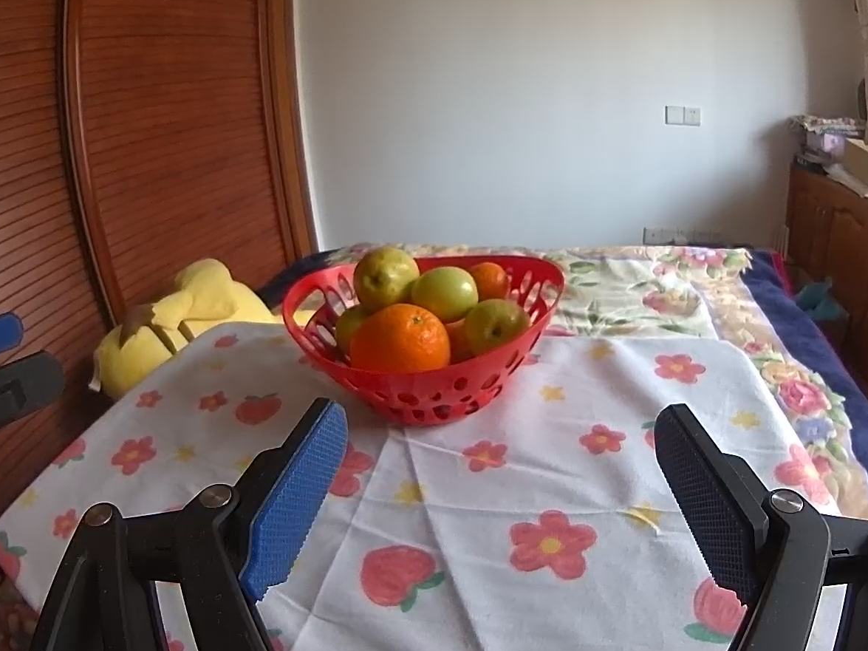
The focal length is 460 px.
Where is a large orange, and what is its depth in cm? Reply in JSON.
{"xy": [400, 339], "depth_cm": 31.7}
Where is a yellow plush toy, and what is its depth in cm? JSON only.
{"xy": [173, 324], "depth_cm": 64.7}
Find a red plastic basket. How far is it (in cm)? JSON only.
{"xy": [432, 398], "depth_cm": 31.8}
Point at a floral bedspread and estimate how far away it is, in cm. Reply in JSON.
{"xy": [661, 280], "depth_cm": 125.4}
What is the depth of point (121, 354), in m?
0.54
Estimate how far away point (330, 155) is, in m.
2.28
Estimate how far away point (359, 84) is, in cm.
209.1
